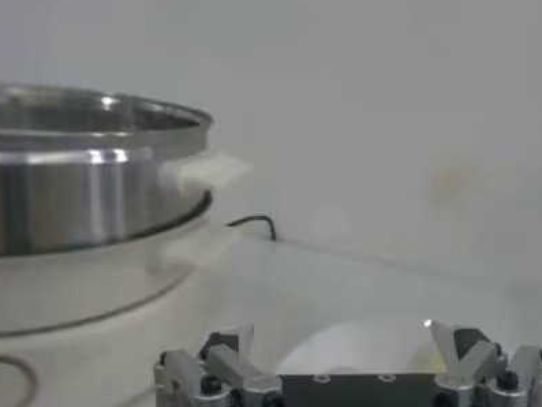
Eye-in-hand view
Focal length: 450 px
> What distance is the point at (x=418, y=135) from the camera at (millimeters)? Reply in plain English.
From the viewpoint of this photo, the point at (x=418, y=135) is 614 millimeters away.
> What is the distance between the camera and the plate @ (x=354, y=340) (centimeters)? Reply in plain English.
The depth of the plate @ (x=354, y=340) is 46.8 centimeters.
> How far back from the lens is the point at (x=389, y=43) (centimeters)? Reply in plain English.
The distance from the camera to the point at (x=389, y=43) is 61.1 centimeters.
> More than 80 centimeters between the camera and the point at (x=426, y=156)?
no
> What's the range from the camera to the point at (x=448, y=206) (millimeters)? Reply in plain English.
The z-distance from the camera to the point at (x=448, y=206) is 615 millimeters.
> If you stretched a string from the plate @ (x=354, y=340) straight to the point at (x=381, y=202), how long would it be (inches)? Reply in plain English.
From the plate @ (x=354, y=340) to the point at (x=381, y=202) it is 9.6 inches.
